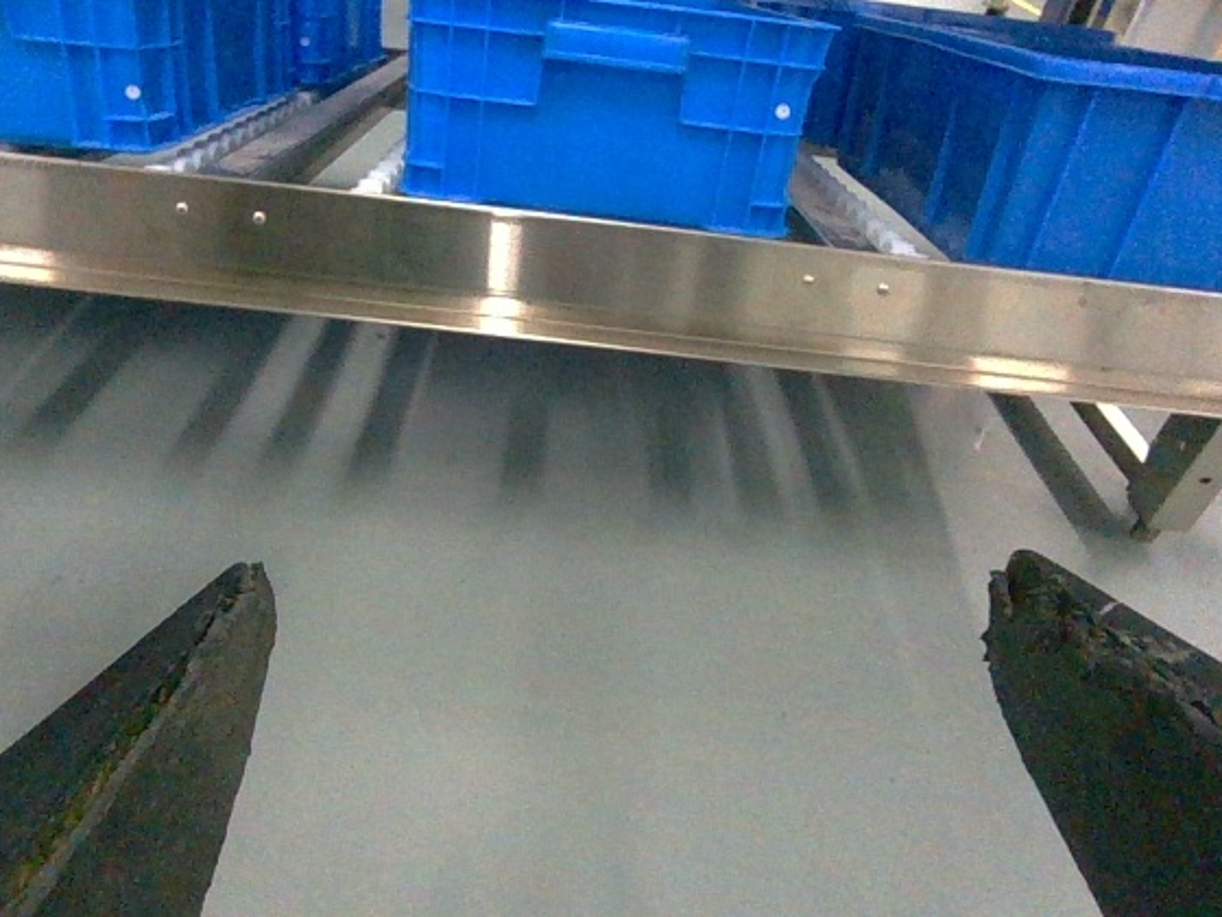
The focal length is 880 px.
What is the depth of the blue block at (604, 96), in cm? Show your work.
True size ≈ 29.5 cm
Edges: (410, 73), (802, 120)
Size in the image = sqrt((802 - 410)^2 + (120 - 73)^2) = 395 px
Distance from the camera = focal length * true size / size in the image = 880 * 29.5 / 395 = 65.7 cm
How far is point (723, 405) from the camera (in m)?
1.119
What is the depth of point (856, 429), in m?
1.105
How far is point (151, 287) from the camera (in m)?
0.670
